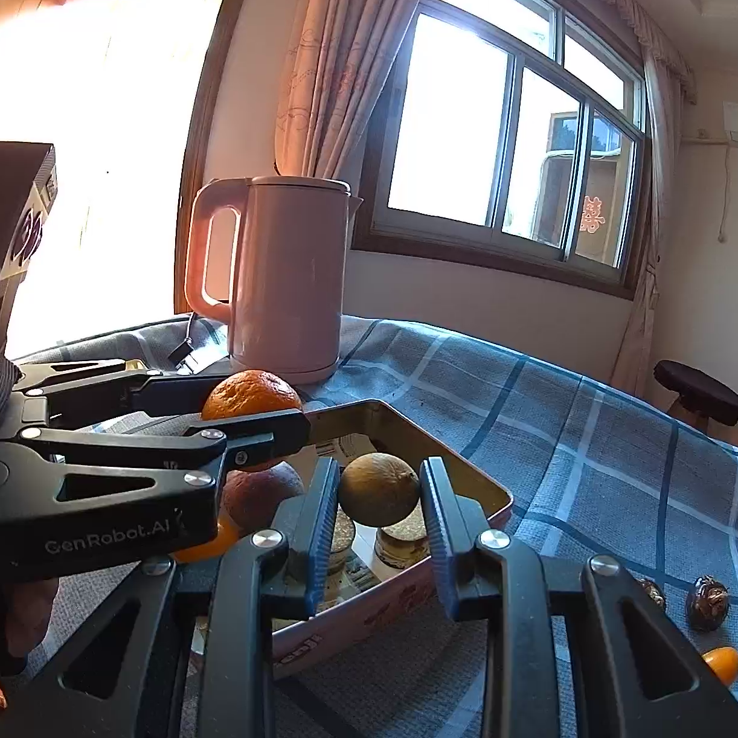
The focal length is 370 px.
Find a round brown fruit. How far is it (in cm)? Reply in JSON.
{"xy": [380, 485], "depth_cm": 11.2}
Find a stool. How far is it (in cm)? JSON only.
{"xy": [689, 379], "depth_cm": 143.9}
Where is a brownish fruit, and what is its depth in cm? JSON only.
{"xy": [252, 497], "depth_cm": 19.0}
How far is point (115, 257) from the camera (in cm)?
88.0
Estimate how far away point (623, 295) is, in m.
1.837
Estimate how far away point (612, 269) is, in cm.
181.5
